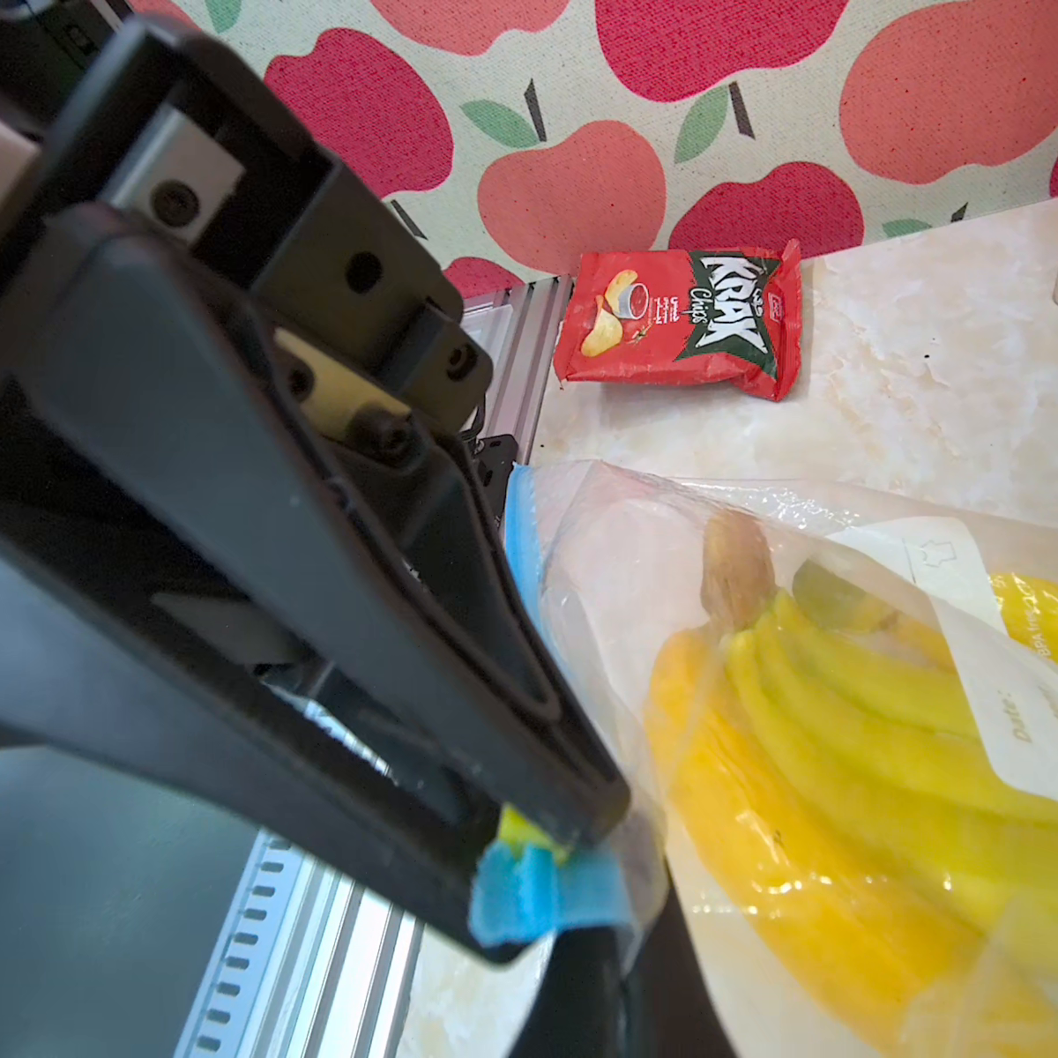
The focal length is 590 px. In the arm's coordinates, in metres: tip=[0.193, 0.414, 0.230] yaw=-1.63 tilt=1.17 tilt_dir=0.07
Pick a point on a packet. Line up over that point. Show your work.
Packet: pixel (677, 317)
Going straight down, the gripper lands at: (617, 848)
Offset right in the image ≈ -0.004 m
Offset up in the image ≈ 0.385 m
Image right, in the arm's axes = (cos(yaw), sin(yaw)) = (cos(-1.63), sin(-1.63)) = (-0.059, -0.998)
Image up, in the arm's axes = (-sin(yaw), cos(yaw)) = (0.998, -0.059)
Move = offset right × image right + offset up × image up = -0.004 × (-0.059, -0.998) + 0.385 × (0.998, -0.059) = (0.384, -0.019) m
Goal = tip + move = (0.193, 0.414) + (0.384, -0.019) = (0.577, 0.395) m
Length of the move = √(0.384² + (-0.019)²) = 0.384 m
Lined up before the move (within 0.02 m)? 0.384 ≥ 0.02, so no
